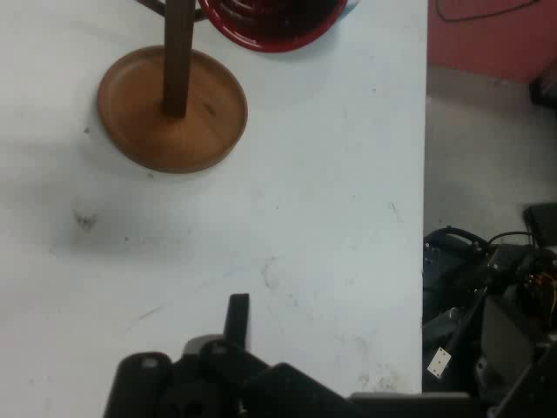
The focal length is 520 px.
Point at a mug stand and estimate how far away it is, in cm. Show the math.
Location: (171, 109)
Edges: (106, 127), (222, 65)
Size in pixels = sqrt((222 - 106)^2 + (127 - 65)^2) = 132 px
Physical size: about 14.1 cm
Depth = focal length * physical size / size in pixels = 520 * 14.1 / 132 = 55.5 cm
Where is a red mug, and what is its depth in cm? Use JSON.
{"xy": [274, 21], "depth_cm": 39.0}
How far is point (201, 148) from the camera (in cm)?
52.5
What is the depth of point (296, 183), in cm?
54.5
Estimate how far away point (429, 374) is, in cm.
85.8
